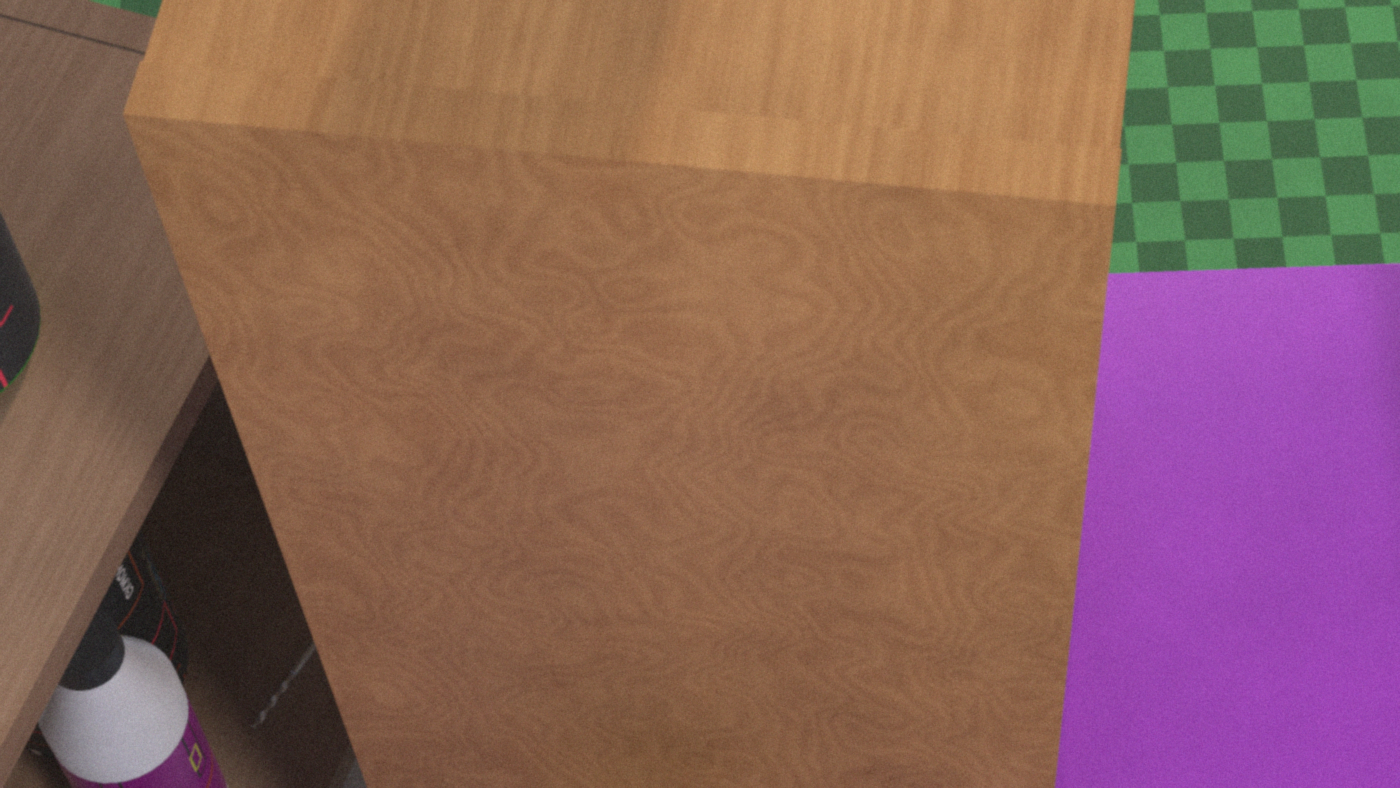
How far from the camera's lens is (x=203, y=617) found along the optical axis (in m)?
1.296

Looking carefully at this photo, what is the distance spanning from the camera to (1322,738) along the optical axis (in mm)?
1252

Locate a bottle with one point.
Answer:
[125, 717]

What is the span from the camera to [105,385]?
0.999 meters

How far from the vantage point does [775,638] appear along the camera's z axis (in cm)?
86.8

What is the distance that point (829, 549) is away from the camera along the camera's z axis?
2.683 feet

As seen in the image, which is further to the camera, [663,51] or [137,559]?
[137,559]

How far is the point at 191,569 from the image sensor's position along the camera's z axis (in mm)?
1309

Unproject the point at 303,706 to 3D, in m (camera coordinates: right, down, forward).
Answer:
(-0.170, 0.134, 1.270)

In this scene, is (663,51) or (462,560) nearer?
(663,51)

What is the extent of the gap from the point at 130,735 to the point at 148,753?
0.044 ft

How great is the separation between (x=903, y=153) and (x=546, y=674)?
0.962ft

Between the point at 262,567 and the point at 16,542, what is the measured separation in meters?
0.342

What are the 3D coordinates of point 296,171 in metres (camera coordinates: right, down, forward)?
(-0.096, -0.053, 0.702)

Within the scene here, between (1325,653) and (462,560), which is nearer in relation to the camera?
(462,560)

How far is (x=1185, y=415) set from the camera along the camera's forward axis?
1341mm

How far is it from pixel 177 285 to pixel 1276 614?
52.3 cm

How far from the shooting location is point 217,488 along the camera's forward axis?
1331mm
